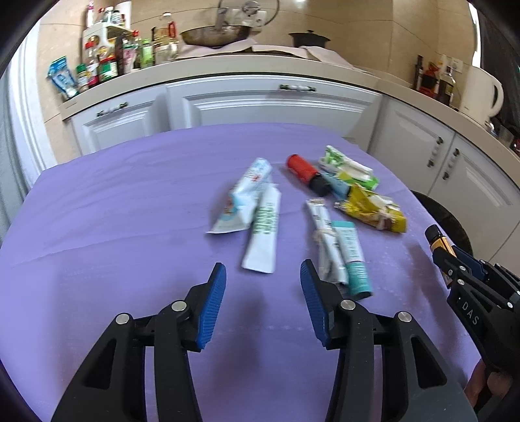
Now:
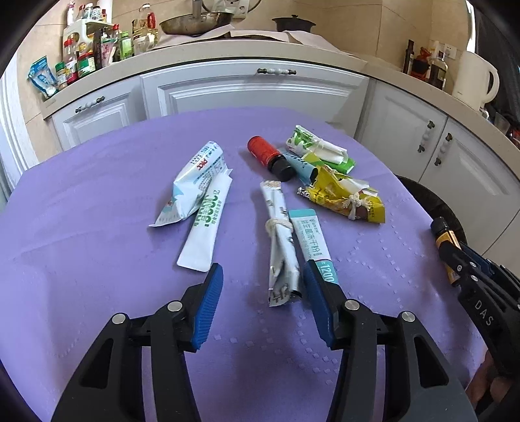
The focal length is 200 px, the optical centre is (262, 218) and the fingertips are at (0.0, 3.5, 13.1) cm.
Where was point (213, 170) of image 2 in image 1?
[264, 184]
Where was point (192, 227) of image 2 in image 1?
[251, 234]
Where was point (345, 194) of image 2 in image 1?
[375, 208]
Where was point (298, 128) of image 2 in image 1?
[330, 148]
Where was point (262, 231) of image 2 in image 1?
[311, 239]
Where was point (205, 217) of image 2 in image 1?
[264, 225]
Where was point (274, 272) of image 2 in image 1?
[323, 271]
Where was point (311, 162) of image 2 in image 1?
[344, 180]
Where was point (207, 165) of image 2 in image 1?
[260, 180]
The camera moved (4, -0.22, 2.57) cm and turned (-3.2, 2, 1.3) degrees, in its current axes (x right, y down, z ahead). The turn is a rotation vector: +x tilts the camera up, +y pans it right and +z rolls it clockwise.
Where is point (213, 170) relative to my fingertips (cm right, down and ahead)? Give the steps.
In image 1: (264, 184)
Lens distortion: too large to triangulate
Depth by eye ~ 18.5 cm
Right of the camera ~ -4.8 cm
Down from the camera ~ -4.6 cm
From the fingertips = (right, down, depth) - fingertips = (-4.8, -4.6, 18.5) - (0.0, 3.5, 13.1) = (-4.8, -8.1, 5.4) cm
Between the fingers? no
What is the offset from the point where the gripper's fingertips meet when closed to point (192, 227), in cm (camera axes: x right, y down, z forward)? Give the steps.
In image 1: (251, 234)
Lens distortion: too large to triangulate
Depth by eye ~ 14.7 cm
Right of the camera ~ -5.4 cm
Down from the camera ~ 0.7 cm
From the fingertips = (right, down, depth) - fingertips = (-5.4, 0.7, 14.7) - (0.0, 3.5, 13.1) = (-5.4, -2.8, 1.6) cm
Between the fingers? no
